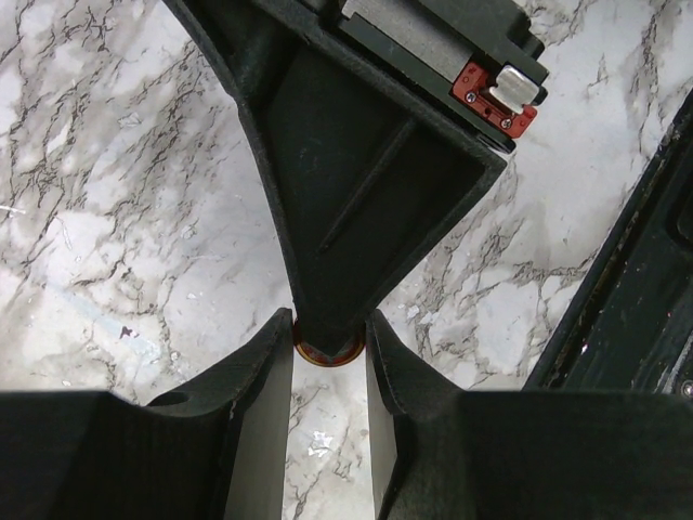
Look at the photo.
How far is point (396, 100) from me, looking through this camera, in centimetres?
Maybe 9.3 cm.
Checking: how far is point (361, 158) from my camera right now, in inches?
It's about 4.3 in away.
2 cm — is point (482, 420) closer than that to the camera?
no
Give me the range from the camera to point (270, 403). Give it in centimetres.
I'd estimate 9.4 cm.
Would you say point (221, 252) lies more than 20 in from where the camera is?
no
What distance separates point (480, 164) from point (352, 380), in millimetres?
Somewhere around 171 mm.
